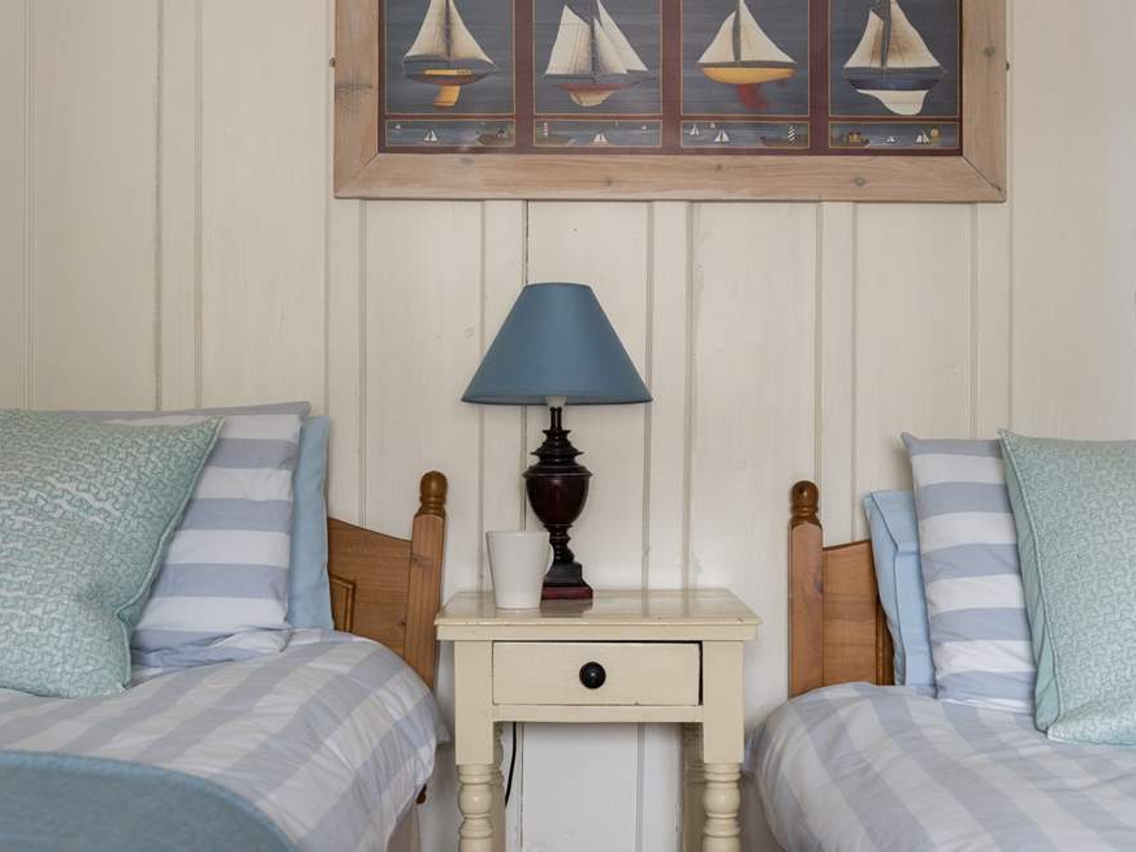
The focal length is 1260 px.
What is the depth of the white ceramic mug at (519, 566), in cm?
185.1
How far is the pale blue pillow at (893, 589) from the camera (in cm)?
195.1
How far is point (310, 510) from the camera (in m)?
1.99
